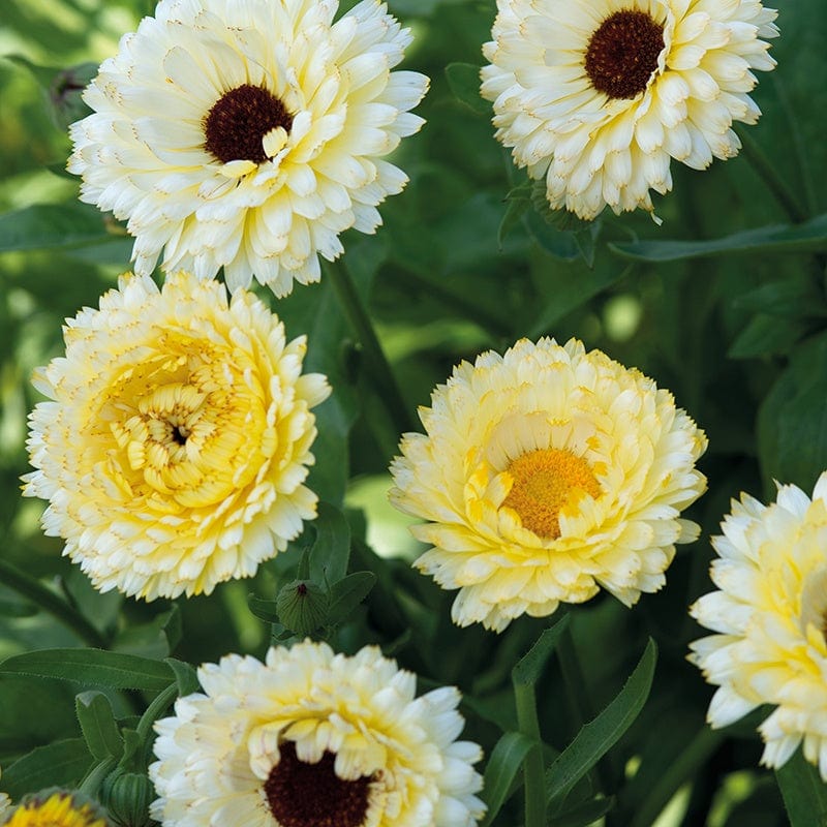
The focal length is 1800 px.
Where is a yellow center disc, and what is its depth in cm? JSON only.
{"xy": [548, 487], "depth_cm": 36.5}
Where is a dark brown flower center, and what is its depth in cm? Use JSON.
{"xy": [623, 53], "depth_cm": 38.7}
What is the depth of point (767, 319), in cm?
45.2
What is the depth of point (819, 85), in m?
0.482
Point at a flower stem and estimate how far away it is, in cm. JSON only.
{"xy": [369, 345], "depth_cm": 42.5}
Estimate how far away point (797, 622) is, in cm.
31.9
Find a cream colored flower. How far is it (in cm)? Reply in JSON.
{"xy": [173, 436], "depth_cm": 36.3}
